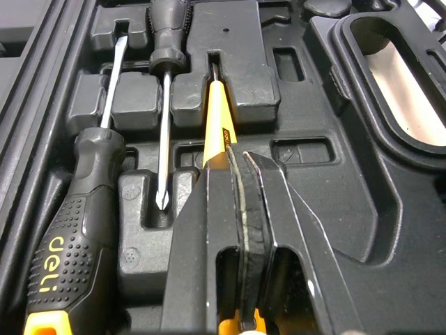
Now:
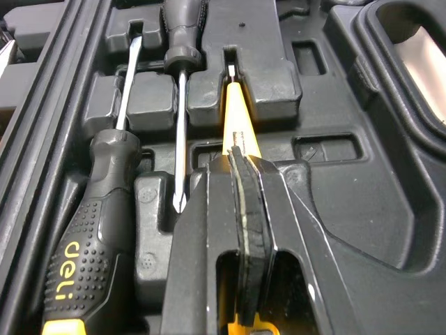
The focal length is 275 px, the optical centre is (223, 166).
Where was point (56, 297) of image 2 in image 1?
[40, 290]
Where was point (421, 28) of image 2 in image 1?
[390, 42]
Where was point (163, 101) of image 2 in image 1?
[147, 101]
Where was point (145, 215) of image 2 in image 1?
[128, 211]
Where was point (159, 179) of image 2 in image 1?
[142, 176]
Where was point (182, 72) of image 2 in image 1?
[167, 74]
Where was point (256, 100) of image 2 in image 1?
[238, 103]
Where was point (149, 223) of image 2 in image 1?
[132, 219]
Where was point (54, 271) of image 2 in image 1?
[37, 265]
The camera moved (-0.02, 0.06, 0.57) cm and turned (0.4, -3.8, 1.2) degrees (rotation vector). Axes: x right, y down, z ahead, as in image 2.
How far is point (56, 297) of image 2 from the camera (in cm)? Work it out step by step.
Match in image 1: (40, 290)
Lens distortion: small
With the camera's turn undone = (40, 290) rotated by (-0.4, 3.8, -1.2) degrees = (67, 291)
Shift in x = 67 - 56 = 11 px
Pixels from centre = 67 - 223 = -156 px
Depth = (focal length · move right - pixels from centre · move ahead) / shift = (275 · (-0.02) - (-156) · 0.57) / 11 = (-5.5 - (-88.92)) / 11 = 83.42 / 11 = 7.6 cm
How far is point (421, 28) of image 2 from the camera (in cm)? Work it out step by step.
Match in image 1: (390, 42)
Lens distortion: small
With the camera's turn undone = (390, 42) rotated by (-0.4, 3.8, -1.2) degrees = (413, 35)
Shift in x = 413 - 421 = -8 px, too small to triangulate
Depth ≈ 13.6 cm
